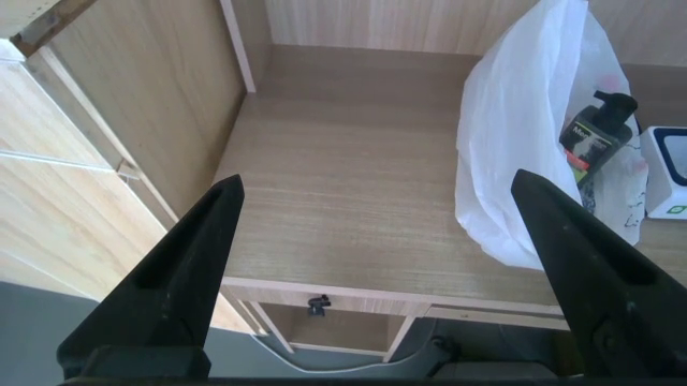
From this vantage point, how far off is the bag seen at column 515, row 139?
Roughly 369 mm from the viewpoint.

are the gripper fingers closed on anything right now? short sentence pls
No, the fingers are open and empty.

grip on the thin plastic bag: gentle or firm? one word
Gentle

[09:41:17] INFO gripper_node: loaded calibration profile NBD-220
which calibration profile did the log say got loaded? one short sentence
The log says it loaded profile NBD-220.

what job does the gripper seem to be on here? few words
Unpacking or packing a plastic bag

